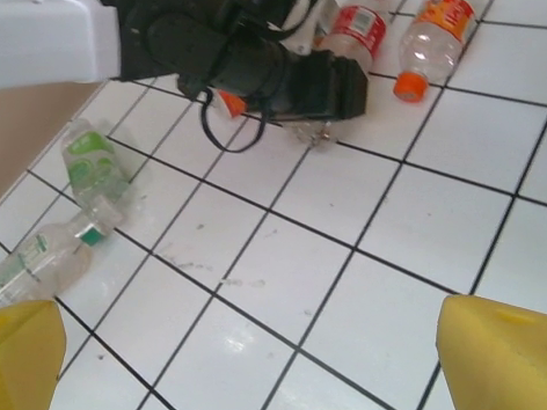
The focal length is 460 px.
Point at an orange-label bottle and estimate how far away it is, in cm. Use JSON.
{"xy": [446, 11], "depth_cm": 46.0}
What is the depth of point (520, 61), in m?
0.454
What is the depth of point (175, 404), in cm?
39.4
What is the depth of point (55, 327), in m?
0.090
